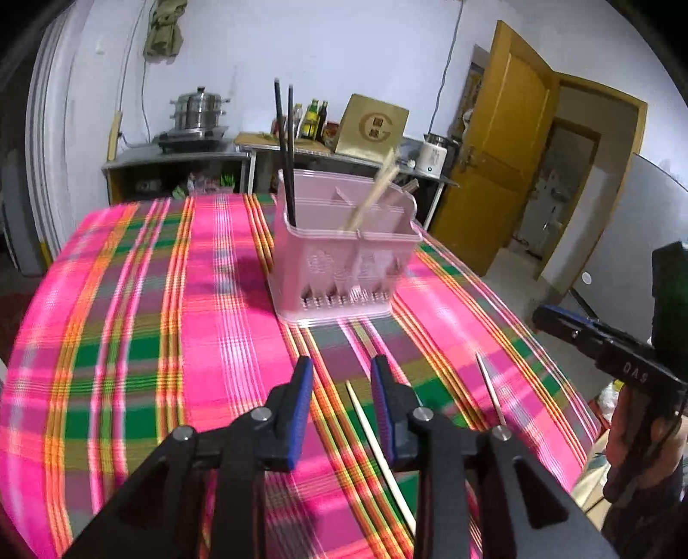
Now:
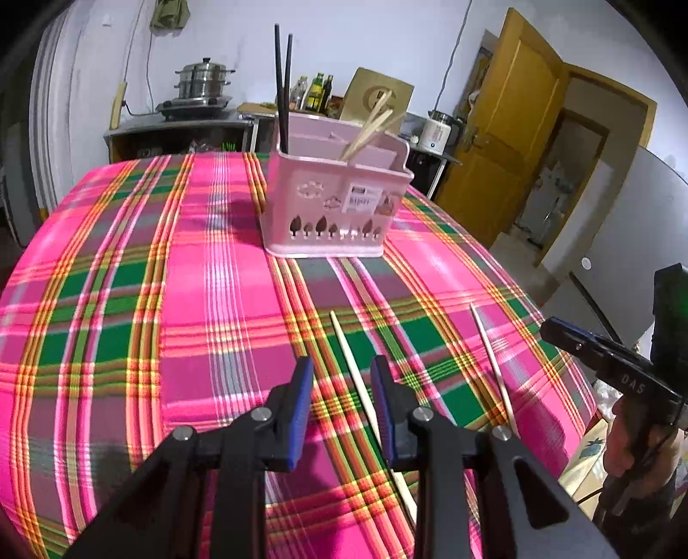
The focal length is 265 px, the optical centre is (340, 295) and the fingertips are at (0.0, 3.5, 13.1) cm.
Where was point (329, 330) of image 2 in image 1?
[346, 403]
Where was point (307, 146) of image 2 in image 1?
[314, 215]
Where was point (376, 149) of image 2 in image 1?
[383, 209]
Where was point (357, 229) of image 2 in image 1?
[366, 292]
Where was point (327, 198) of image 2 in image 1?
[337, 269]
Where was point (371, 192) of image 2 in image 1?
[381, 259]
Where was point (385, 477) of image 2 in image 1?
[402, 527]
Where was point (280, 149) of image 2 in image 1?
[287, 220]
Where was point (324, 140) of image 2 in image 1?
[330, 205]
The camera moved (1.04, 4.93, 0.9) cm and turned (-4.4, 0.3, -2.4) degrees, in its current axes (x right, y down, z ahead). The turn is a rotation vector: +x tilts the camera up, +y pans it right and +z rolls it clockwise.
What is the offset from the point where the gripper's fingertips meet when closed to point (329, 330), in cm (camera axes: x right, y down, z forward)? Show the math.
Same point in image 1: (346, 403)
Lens distortion: too large to triangulate
Depth ≈ 22.2 cm
Right of the camera = (x - centre x) · depth / focal length = (329 - 340) · 22.2 / 265 = -0.9 cm
Down from the camera = (y - centre y) · depth / focal length = (330 - 295) · 22.2 / 265 = 2.9 cm
From the fingertips = (right, down, depth) - fingertips = (-0.9, 2.9, 22.2) - (0.0, 3.5, 13.1) = (-0.9, -0.6, 9.1) cm
Between the fingers? no
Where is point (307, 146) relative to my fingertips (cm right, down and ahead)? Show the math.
Same point in image 1: (314, 215)
Lens distortion: too large to triangulate
Depth ≈ 23.9 cm
Right of the camera ≈ -3.4 cm
Down from the camera ≈ -15.2 cm
From the fingertips = (right, down, depth) - fingertips = (-3.4, -15.2, 23.9) - (0.0, 3.5, 13.1) = (-3.4, -18.7, 10.8) cm
Between the fingers? no
